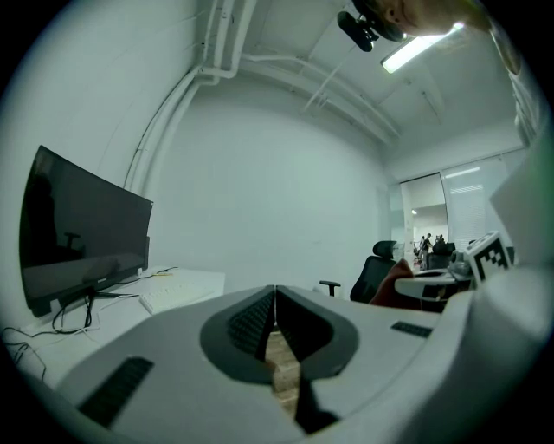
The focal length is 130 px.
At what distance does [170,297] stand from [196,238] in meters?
0.643

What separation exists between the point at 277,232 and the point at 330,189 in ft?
3.197

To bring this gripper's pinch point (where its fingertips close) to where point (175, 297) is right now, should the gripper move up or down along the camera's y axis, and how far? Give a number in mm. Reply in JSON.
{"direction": "down", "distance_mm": 295}

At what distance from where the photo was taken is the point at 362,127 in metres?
2.192

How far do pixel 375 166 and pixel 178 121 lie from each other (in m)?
3.414

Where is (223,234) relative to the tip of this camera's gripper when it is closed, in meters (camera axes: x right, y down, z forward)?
(-0.467, 0.057, 1.008)

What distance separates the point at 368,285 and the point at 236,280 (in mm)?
1308

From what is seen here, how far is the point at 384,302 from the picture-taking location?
15.9cm

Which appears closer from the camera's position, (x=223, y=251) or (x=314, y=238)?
(x=223, y=251)

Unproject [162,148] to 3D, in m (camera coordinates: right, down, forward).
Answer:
(-0.913, -0.594, 0.777)

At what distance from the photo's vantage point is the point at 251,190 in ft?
4.112

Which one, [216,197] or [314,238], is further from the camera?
[314,238]

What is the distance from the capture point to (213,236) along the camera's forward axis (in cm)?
108.3

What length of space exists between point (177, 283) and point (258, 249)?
0.739 m

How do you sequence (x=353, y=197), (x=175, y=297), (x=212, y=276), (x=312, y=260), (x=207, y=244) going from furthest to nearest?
1. (x=353, y=197)
2. (x=312, y=260)
3. (x=207, y=244)
4. (x=212, y=276)
5. (x=175, y=297)

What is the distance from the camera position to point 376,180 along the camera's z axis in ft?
7.447

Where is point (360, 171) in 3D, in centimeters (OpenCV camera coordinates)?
(154.2, -92.3, 203.8)

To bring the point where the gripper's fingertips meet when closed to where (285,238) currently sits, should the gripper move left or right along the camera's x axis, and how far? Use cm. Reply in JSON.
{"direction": "right", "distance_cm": 9.5}

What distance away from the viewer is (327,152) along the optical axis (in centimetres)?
174.2

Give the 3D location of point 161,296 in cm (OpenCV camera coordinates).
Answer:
(-52.5, 34.1, 44.1)

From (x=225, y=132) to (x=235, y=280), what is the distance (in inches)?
59.60

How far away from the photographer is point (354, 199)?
73.68 inches

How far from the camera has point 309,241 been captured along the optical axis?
1459mm

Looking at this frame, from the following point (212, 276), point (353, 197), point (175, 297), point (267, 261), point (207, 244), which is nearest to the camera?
point (175, 297)

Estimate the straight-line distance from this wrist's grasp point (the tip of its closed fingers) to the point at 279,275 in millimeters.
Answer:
1273

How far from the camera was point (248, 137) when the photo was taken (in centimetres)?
128.9

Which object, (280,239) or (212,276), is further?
(280,239)
